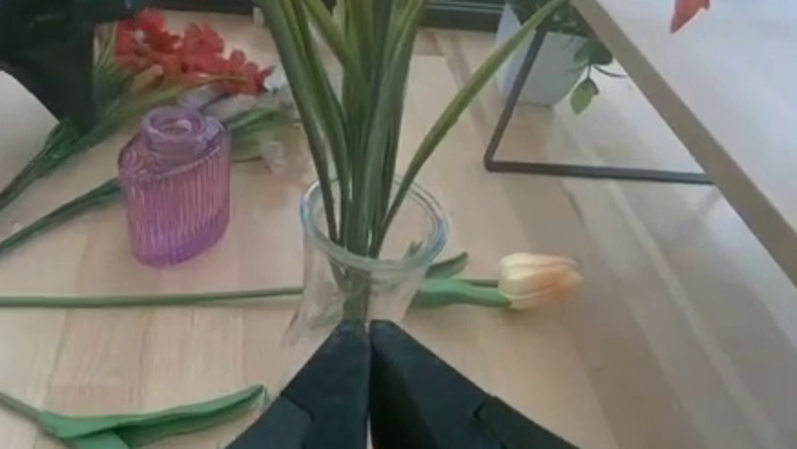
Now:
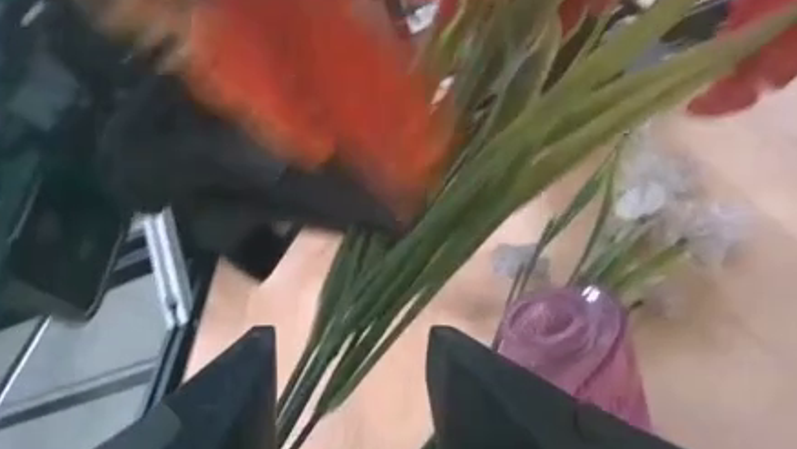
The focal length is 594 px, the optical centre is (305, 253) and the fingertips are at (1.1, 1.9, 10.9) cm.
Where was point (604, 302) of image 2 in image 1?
[218, 128]
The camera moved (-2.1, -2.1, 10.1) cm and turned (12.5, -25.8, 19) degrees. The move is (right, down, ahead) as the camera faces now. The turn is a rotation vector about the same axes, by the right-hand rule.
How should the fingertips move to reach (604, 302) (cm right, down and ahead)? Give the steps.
Match in image 1: (218, 128)
Lens distortion: small
Without the rotation = (218, 128) rotated by (-12.5, 25.8, -19) degrees = (472, 248)
Disparity in x = 472 - 604 = -132 px
Pixels from centre = 472 - 305 = 167 px
Depth = (focal length × move right - pixels from centre × move ahead) / disparity = (594 × (-2.1) - 167 × 10.1) / (-132) = (-1247.4 - 1686.7) / (-132) = -2934.1 / (-132) = 22.2 cm
Right of the camera = (x - centre x) × depth / focal length = (604 - 305) × 22.2 / 594 = 11.2 cm
Down from the camera = (y - centre y) × depth / focal length = (302 - 253) × 22.2 / 594 = 1.8 cm
Offset = (right, down, depth) - fingertips = (11.2, 1.8, 22.2) - (1.1, 1.9, 10.9) = (10.1, -0.1, 11.3) cm
Is that point where the fingertips would close? no
